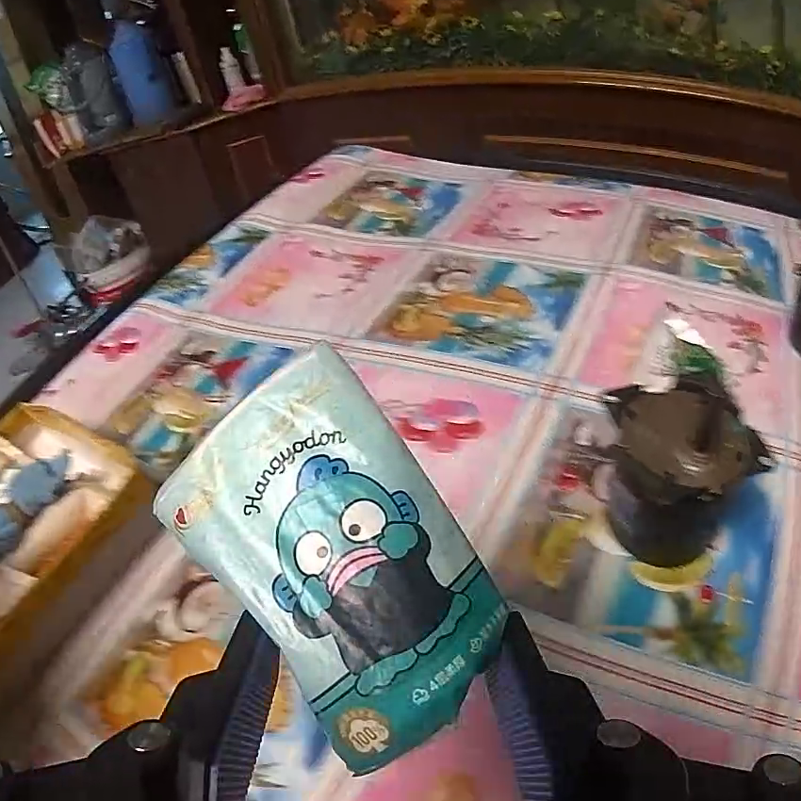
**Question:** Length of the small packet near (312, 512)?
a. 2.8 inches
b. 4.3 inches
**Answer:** a. 2.8 inches

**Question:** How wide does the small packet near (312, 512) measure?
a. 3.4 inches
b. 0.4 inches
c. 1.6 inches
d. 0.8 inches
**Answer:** c. 1.6 inches

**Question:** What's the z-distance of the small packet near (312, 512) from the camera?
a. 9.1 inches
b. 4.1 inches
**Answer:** b. 4.1 inches

